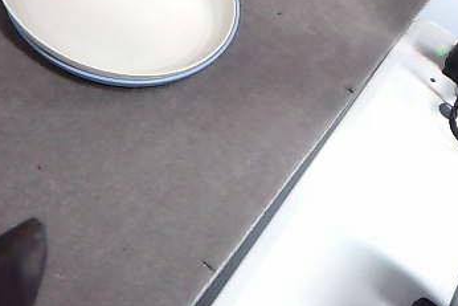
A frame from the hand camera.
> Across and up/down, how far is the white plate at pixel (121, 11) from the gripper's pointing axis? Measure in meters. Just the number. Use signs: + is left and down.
0.134, 0.052
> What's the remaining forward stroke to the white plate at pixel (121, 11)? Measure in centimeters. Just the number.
41.8
